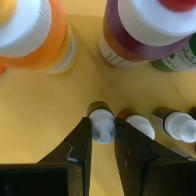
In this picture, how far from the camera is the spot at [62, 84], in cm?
approximately 14.3cm

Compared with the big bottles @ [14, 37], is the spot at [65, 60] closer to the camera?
no

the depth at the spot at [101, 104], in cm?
approximately 12.5cm

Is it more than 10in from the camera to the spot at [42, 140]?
no

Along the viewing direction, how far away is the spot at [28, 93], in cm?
approximately 14.2cm

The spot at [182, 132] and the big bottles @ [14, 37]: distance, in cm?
approximately 10.3cm

